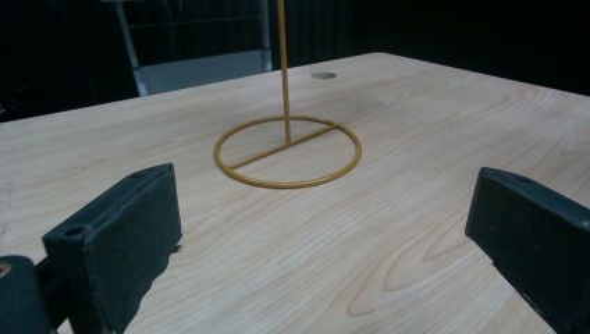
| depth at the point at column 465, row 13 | 1.29 meters. |
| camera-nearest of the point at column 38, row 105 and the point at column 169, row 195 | The point at column 169, row 195. |
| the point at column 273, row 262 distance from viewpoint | 0.20 meters. |
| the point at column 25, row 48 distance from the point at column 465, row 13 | 1.96 meters. |
